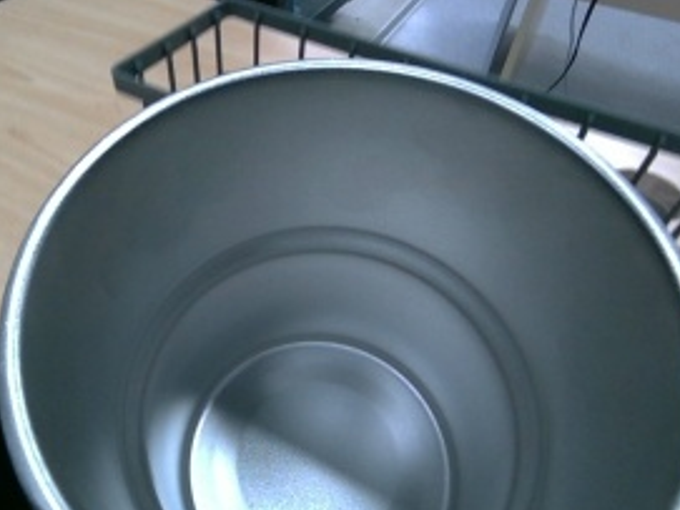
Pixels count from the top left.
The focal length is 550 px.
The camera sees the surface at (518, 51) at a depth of 1.624 meters.
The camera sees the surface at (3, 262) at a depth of 0.273 meters.
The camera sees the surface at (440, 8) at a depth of 2.075 meters.
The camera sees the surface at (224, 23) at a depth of 0.479 meters.
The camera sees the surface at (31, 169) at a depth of 0.324 meters.
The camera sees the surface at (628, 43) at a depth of 2.075 meters.
